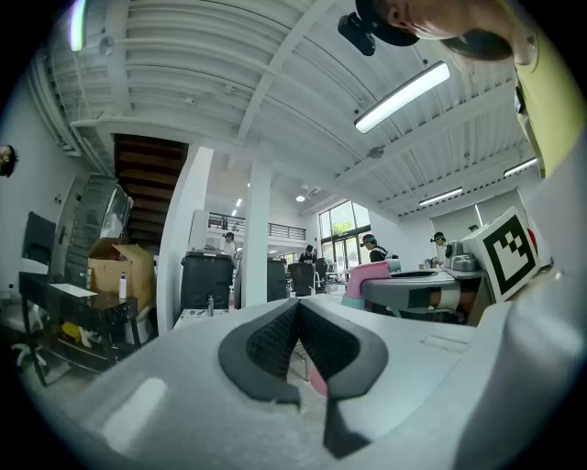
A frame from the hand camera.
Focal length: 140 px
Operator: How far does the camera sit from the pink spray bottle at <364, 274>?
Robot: around 15.5 cm
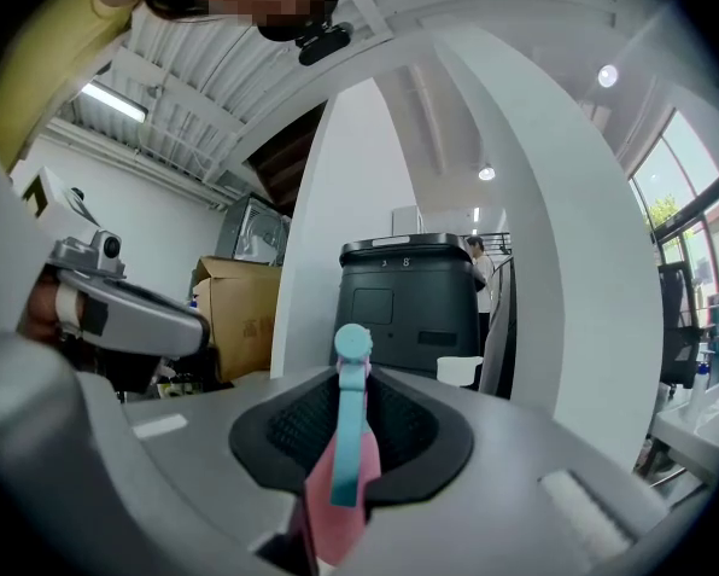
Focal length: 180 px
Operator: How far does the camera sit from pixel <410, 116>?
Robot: around 322.6 cm
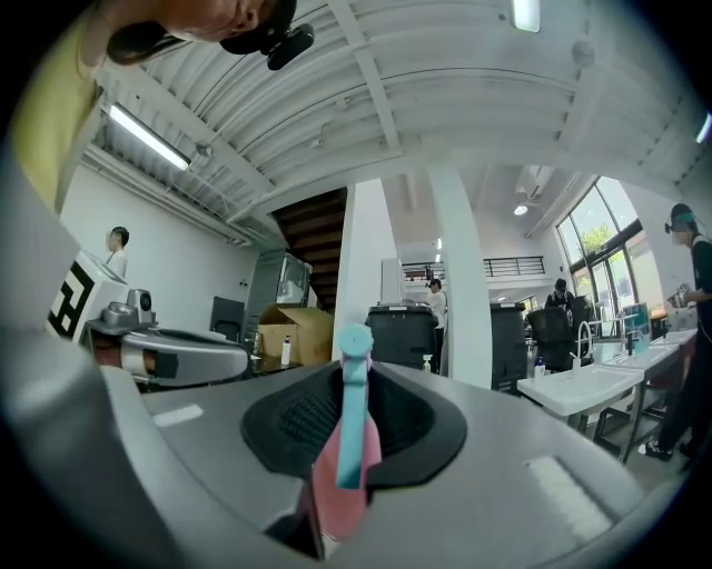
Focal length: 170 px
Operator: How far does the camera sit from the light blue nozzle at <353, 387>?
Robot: around 8.6 cm
